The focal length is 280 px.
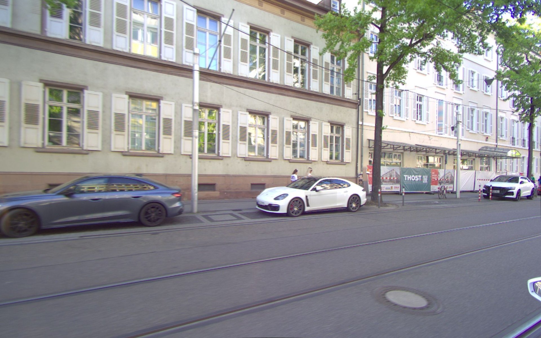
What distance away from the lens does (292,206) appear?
10.3 metres

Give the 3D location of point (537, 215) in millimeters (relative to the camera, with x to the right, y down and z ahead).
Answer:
(10012, 1604, 10500)

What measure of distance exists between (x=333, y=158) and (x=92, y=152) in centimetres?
1339

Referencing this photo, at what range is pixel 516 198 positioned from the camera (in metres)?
17.8

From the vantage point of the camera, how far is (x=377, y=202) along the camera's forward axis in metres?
13.7

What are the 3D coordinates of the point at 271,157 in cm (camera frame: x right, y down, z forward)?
(-4, -75, 1583)

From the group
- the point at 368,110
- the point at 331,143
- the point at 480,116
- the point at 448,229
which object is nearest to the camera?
the point at 448,229

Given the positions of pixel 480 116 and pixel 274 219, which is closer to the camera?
pixel 274 219

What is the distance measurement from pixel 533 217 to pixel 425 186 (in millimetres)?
12468

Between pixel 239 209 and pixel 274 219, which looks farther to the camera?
pixel 239 209

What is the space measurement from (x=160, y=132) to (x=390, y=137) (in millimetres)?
16541

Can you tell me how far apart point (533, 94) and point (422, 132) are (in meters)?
8.37

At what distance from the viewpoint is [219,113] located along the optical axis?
14154 millimetres

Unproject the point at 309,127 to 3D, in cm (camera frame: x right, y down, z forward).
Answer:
(228, -258, 1708)

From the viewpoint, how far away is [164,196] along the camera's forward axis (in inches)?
321

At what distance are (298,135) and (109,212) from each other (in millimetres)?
12240

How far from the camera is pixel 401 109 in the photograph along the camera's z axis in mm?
21796

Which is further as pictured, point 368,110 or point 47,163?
point 368,110

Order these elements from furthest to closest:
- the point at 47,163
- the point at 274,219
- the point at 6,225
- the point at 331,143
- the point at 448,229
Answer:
the point at 331,143
the point at 47,163
the point at 274,219
the point at 448,229
the point at 6,225

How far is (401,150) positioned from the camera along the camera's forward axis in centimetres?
2181

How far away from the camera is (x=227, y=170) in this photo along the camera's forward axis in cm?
1443

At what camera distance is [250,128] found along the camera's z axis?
15929 mm

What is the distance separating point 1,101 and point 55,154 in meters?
2.37
